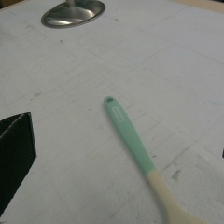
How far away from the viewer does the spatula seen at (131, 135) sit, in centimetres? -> 20.4 centimetres from the camera.
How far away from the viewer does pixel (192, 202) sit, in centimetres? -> 15.6 centimetres from the camera.
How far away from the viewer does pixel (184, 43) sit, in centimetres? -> 31.0 centimetres from the camera.
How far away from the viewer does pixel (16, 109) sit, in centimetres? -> 25.4 centimetres from the camera.
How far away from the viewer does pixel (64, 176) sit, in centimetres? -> 18.4 centimetres from the camera.
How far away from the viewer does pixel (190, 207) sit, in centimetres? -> 15.4 centimetres from the camera.
